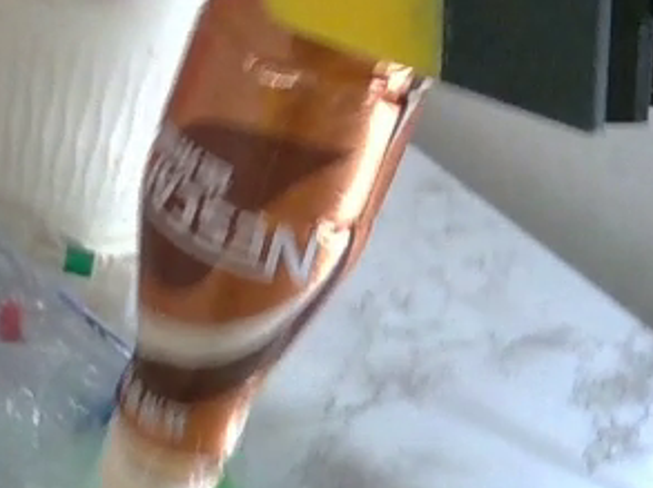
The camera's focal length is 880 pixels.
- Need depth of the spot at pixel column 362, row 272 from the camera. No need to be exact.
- 70 cm
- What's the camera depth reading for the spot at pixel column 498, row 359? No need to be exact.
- 68 cm
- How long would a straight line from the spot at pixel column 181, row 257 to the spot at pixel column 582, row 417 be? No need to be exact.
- 52 cm
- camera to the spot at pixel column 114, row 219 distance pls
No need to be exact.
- 59 cm
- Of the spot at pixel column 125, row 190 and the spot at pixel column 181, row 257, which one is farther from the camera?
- The spot at pixel column 125, row 190
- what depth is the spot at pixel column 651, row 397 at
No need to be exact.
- 70 cm
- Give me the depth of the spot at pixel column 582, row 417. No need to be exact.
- 66 cm
